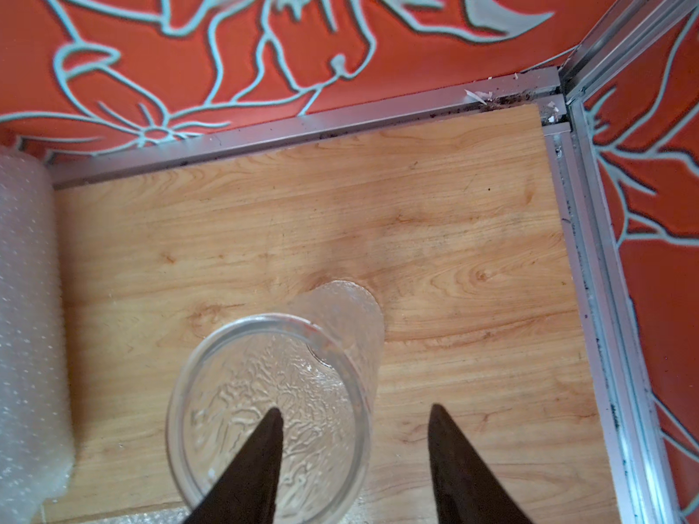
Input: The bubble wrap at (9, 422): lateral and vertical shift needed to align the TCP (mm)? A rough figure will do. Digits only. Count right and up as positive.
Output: [-285, -134]
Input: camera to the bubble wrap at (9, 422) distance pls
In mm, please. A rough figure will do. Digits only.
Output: 240
